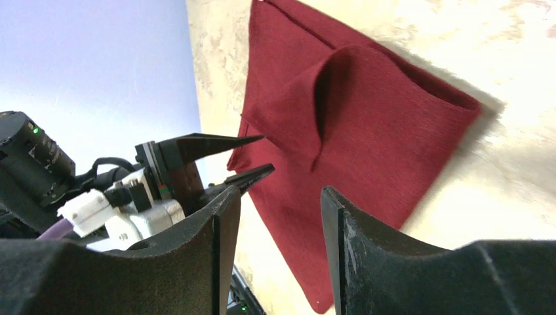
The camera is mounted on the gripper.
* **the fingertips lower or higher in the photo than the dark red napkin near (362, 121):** Lower
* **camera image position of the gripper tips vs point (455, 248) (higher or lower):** Higher
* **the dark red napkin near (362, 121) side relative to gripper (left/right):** Right
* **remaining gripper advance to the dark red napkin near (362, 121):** 7.1 centimeters
